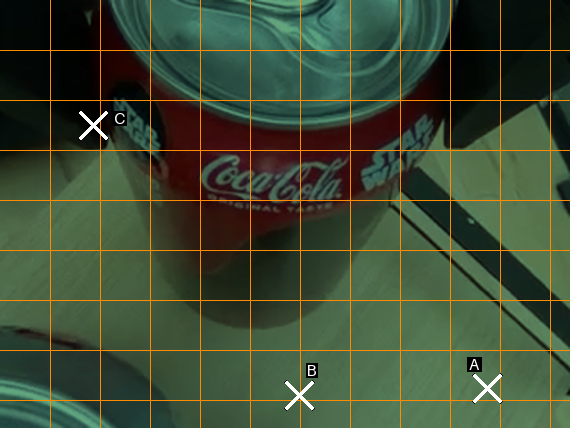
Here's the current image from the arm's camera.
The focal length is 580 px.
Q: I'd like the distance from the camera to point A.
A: 21.7 centimetres
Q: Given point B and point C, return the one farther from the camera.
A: point B
